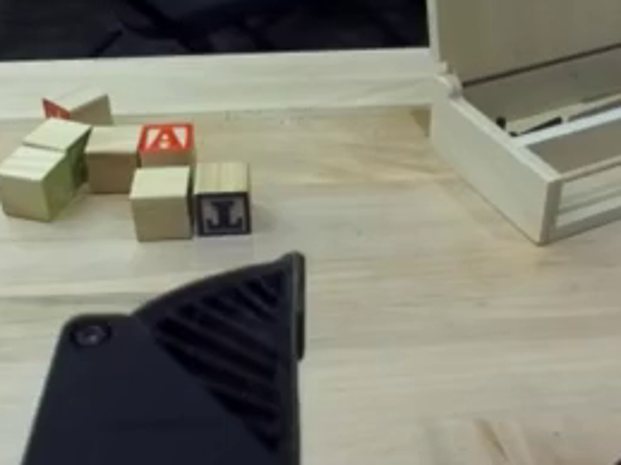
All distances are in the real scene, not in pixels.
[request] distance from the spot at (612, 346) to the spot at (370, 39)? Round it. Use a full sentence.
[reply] The 3D distance between the spot at (612, 346) and the spot at (370, 39) comes to 232cm.
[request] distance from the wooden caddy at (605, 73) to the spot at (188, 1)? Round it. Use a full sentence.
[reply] The 3D distance between the wooden caddy at (605, 73) and the spot at (188, 1) comes to 138cm.
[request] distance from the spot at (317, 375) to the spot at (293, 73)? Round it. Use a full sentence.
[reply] The 3D distance between the spot at (317, 375) and the spot at (293, 73) comes to 30cm.
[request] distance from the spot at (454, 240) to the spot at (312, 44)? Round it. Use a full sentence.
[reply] The 3D distance between the spot at (454, 240) and the spot at (312, 44) comes to 220cm.
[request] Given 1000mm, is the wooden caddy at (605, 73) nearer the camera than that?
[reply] yes
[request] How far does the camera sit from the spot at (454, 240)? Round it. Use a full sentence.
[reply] The spot at (454, 240) has a depth from the camera of 48cm.
